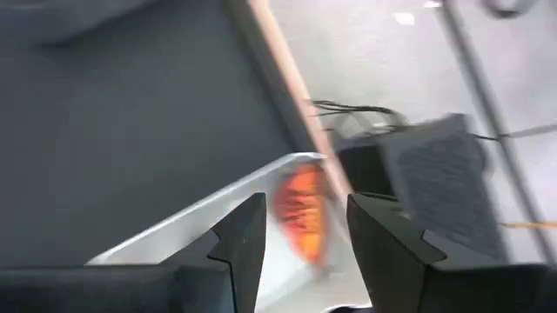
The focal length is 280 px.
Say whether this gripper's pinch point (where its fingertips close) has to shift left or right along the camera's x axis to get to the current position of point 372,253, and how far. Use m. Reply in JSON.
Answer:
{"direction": "right", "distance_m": 0.017}

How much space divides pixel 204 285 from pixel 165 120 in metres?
0.260

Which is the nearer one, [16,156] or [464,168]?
[16,156]

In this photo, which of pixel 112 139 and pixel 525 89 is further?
pixel 525 89

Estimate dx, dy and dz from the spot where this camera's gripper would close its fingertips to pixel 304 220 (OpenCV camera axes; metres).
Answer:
(0.008, 0.027, 0.095)

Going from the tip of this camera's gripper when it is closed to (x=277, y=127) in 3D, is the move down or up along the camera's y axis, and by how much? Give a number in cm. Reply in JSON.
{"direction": "up", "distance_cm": 5.0}

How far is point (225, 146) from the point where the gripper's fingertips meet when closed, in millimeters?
192

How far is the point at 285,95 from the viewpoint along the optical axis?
0.286 meters

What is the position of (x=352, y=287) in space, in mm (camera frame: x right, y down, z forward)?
(65, 114, 249)

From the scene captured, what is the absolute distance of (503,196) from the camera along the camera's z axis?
1.396 m

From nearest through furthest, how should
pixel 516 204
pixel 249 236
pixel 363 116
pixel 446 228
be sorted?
1. pixel 249 236
2. pixel 446 228
3. pixel 363 116
4. pixel 516 204

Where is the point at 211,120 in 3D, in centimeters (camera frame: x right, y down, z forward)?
(-6.8, -3.8, 28.5)

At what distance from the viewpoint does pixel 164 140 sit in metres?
0.276

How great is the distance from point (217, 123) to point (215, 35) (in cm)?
9.0

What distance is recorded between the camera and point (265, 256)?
29.0 centimetres

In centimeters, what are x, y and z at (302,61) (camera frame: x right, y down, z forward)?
(9.8, -40.7, 119.3)

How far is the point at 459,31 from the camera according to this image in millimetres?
1362

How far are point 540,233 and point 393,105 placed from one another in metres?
1.050

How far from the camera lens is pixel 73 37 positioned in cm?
26.3

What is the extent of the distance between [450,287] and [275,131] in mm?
252

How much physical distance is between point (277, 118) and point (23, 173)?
0.239 meters

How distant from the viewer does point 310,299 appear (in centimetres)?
26.9

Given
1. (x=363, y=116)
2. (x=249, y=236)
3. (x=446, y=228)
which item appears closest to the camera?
(x=249, y=236)

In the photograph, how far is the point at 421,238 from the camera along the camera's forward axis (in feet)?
0.237

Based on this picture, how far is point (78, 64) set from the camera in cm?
26.3

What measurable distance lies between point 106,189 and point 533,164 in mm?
1875

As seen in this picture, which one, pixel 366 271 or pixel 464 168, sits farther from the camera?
pixel 464 168
